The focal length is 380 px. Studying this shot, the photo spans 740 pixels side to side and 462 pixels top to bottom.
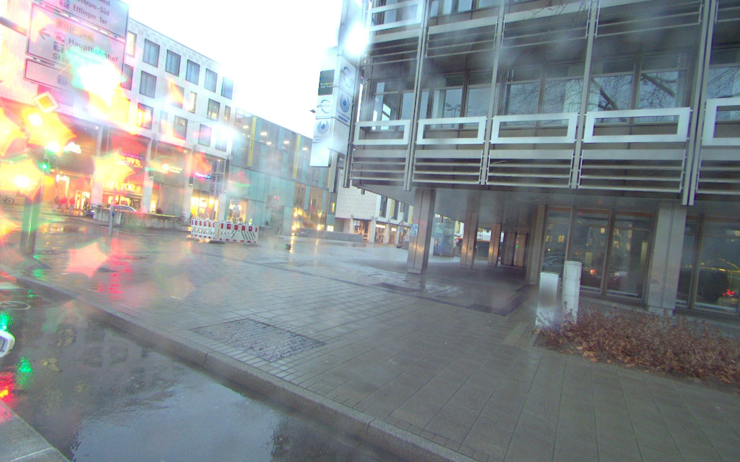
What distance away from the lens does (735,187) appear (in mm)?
9723

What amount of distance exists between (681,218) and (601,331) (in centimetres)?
692

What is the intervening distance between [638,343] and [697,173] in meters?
6.01

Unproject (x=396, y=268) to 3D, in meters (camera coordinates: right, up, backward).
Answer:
(1.01, -1.08, -15.84)

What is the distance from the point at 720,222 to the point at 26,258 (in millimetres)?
19940

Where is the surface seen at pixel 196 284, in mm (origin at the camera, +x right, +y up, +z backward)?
(-3486, -832, -7565)

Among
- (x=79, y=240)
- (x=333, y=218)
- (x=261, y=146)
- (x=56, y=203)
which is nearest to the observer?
(x=79, y=240)

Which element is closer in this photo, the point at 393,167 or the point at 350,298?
the point at 350,298

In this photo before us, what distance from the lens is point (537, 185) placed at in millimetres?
10905

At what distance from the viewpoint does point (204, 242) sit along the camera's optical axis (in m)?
19.5

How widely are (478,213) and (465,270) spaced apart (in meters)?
3.49

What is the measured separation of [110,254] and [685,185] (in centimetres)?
1576

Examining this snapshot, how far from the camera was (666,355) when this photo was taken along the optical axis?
17.0 feet

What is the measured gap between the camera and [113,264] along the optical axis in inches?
366

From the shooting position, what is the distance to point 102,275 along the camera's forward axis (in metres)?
7.75

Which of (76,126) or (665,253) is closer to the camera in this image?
(665,253)

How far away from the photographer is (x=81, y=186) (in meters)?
49.4

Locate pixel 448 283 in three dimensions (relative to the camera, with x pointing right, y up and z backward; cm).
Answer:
(256, -136, -1276)

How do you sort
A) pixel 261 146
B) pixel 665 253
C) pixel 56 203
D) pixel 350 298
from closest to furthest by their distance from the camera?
pixel 350 298 → pixel 665 253 → pixel 56 203 → pixel 261 146

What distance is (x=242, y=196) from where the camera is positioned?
1993cm

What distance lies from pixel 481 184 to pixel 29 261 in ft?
38.3

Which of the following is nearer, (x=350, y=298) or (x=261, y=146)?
(x=350, y=298)

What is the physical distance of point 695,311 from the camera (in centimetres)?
1212
